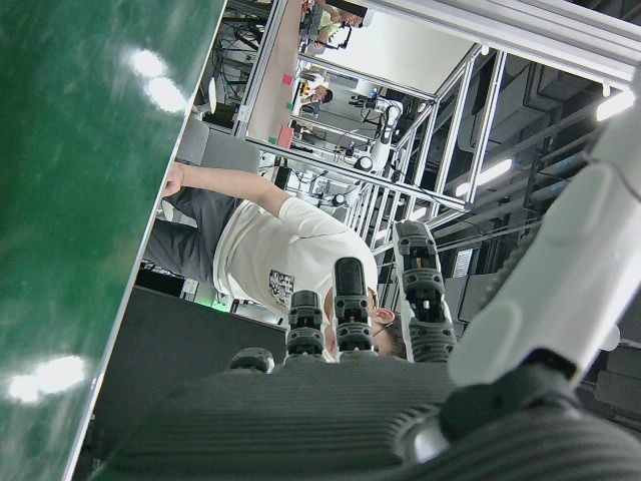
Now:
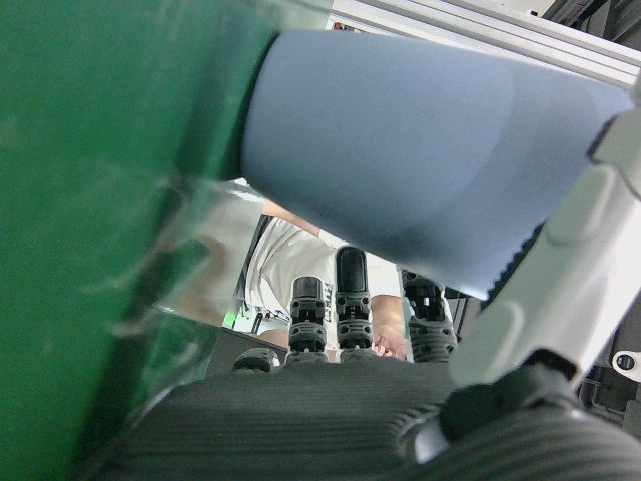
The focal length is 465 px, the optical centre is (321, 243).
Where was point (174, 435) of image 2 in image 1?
on the gripper
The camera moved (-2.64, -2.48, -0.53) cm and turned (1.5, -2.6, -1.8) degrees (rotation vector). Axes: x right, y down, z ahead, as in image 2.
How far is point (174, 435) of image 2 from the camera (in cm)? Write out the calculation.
In image 1: it moves with the camera, so can't triangulate
Depth by eye ~ 9.1 cm
